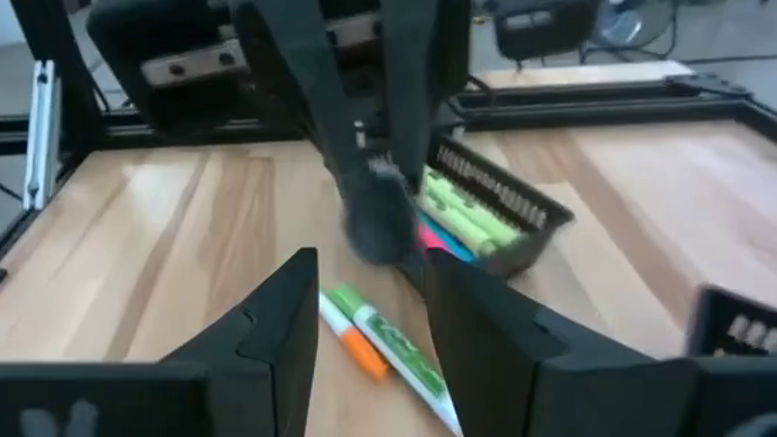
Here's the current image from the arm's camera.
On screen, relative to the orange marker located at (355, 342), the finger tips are higher.
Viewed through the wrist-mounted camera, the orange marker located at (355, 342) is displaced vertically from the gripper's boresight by 13.2 centimetres down.
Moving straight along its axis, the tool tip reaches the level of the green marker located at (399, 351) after 12.0 centimetres.
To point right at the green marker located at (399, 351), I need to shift 3.1 centimetres to the right and 12.8 centimetres down.
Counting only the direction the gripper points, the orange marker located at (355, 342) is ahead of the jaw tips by 13.3 centimetres.
